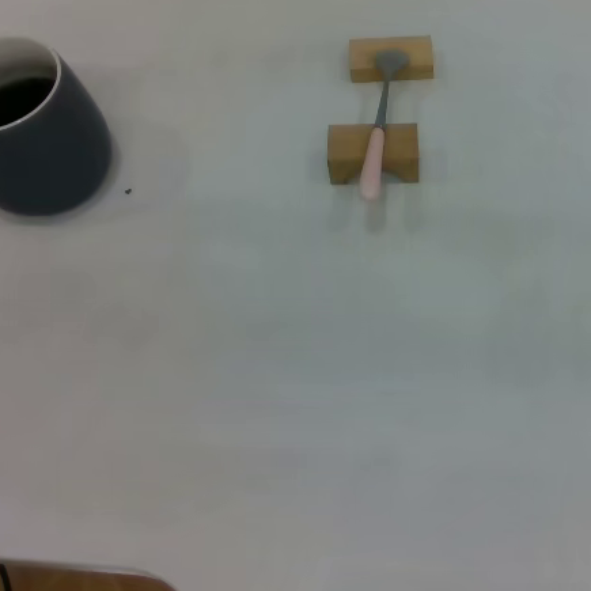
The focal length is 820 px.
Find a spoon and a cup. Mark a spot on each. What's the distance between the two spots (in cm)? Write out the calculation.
Spoon: pixel (375, 146), depth ~ 52.8 cm
Cup: pixel (40, 143), depth ~ 49.5 cm
Difference in the image plane ~ 19.7 cm
Depth difference = 52.8 - 49.5 = 3.3 cm
Total distance = sqrt(difference in the image plane**2 + depth difference**2) = sqrt(19.7**2 + 3.3**2) = 20.0 cm
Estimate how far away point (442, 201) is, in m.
0.549
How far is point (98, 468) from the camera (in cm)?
46.7
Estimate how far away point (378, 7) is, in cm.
62.8
